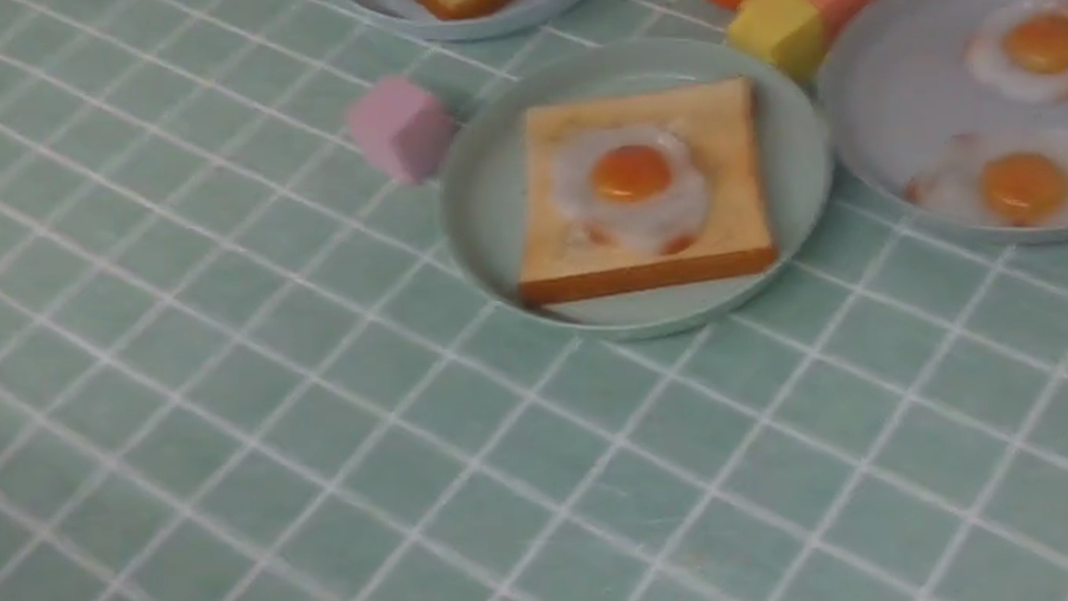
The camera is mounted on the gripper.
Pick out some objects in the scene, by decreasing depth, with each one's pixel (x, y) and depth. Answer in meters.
- green plate: [483, 177], 0.690 m
- pink cube: [398, 125], 0.683 m
- fried egg: [639, 188], 0.644 m
- bread slice: [559, 264], 0.633 m

